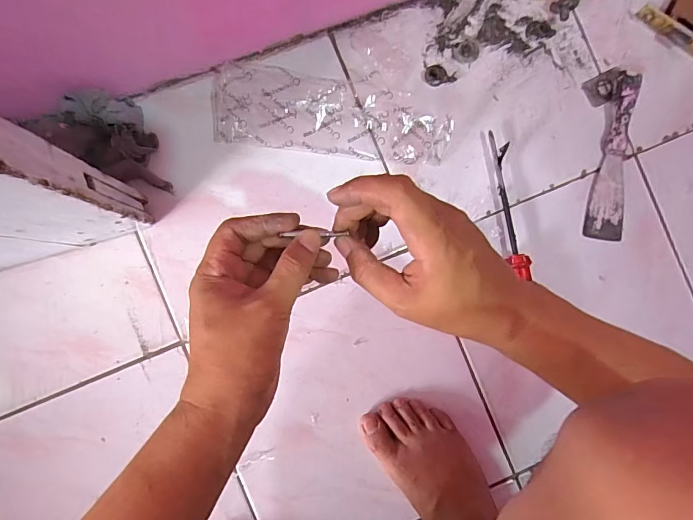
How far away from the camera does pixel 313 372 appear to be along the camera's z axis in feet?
1.569

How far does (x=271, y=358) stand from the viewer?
242 millimetres

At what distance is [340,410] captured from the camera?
0.482m

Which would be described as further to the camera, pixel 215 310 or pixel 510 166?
pixel 510 166

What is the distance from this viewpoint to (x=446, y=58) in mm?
513

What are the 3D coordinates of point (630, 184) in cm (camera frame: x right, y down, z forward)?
(35.1, -9.4, 53.8)

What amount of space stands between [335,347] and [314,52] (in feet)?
1.161

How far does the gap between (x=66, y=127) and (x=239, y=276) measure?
11.73 inches

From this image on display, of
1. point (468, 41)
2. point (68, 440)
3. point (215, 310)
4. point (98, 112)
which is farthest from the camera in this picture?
point (468, 41)

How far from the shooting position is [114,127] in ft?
1.356

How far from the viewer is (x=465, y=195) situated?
20.02 inches

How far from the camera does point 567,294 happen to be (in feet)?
1.692

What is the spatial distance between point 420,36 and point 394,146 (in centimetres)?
14.5

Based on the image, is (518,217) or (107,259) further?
(518,217)

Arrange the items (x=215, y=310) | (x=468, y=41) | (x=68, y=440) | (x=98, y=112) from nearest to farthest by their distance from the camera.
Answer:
(x=215, y=310), (x=98, y=112), (x=68, y=440), (x=468, y=41)

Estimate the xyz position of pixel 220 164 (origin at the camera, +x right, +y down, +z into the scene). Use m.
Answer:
(-0.148, -0.111, 0.468)

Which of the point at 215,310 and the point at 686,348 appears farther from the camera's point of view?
the point at 686,348

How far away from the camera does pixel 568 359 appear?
0.270 m

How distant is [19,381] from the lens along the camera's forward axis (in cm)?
42.7

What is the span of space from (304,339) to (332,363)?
1.70 inches

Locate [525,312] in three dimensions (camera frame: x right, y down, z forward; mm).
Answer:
(112, 33, 268)

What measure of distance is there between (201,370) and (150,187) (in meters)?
0.298

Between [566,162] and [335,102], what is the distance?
0.976 ft
